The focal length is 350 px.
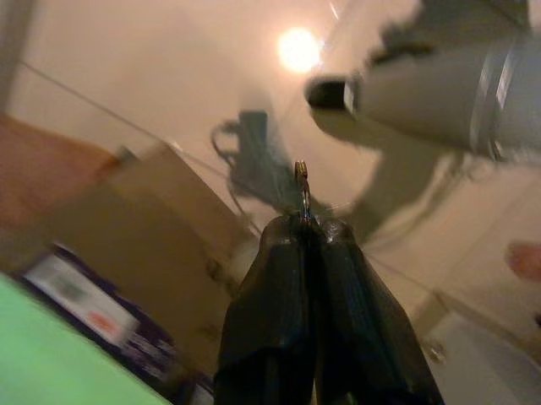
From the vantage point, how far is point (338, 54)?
0.674m

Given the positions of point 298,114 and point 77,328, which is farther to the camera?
point 298,114

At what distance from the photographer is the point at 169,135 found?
71.8 centimetres

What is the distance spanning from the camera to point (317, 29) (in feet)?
2.154

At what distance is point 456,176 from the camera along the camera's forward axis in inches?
32.51

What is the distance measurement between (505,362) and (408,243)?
18.24 inches

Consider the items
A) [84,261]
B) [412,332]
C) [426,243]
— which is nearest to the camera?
[412,332]

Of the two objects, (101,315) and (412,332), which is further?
(101,315)

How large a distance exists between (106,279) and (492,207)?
89.4 cm

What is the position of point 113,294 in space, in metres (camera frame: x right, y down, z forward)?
(-0.138, 0.080, 0.296)

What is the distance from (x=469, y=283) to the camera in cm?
91.0

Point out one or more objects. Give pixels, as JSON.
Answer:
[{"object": "thin metal key ring", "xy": [301, 180]}]

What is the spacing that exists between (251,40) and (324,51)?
0.469ft

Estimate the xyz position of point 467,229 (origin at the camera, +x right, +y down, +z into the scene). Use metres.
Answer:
(0.495, 0.071, 0.875)

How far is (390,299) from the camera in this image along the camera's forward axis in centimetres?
6.6

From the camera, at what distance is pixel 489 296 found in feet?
3.004

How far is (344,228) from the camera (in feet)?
0.288

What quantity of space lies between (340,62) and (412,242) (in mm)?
483
